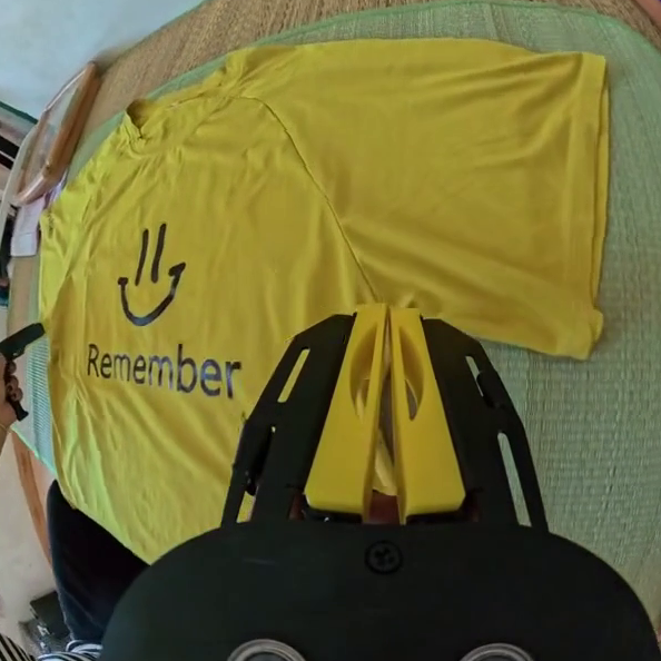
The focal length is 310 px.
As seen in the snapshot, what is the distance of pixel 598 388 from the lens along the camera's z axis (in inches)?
7.31

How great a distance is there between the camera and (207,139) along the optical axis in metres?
0.362

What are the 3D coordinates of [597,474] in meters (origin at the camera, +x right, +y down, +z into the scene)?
(0.214, 0.125, 0.180)

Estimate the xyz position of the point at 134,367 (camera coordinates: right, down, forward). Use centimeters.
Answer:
(-27.5, 5.3, 39.4)

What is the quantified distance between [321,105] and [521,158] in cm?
22.2

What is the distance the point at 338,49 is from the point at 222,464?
503mm

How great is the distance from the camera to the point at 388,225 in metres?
0.258

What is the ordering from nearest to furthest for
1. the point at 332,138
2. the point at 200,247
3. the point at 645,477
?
the point at 645,477, the point at 332,138, the point at 200,247

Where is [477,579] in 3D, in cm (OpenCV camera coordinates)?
(2.3, 4.3, 3.9)

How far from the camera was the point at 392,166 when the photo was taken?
26.1 cm

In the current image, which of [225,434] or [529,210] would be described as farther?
[225,434]

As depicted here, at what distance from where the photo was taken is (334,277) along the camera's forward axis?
10.94 inches

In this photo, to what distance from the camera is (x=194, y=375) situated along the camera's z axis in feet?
1.121

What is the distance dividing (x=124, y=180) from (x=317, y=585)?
0.607 meters

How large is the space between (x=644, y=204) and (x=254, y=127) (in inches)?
16.83

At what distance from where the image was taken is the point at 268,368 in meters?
0.300

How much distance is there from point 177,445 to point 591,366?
0.438 m

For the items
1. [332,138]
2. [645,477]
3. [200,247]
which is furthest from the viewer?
[200,247]

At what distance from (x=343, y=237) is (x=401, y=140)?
4.36 inches

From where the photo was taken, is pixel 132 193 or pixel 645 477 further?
pixel 132 193

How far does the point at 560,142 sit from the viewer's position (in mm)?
196

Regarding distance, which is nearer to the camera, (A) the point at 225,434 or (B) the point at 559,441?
(B) the point at 559,441

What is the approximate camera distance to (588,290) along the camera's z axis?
18.9 centimetres
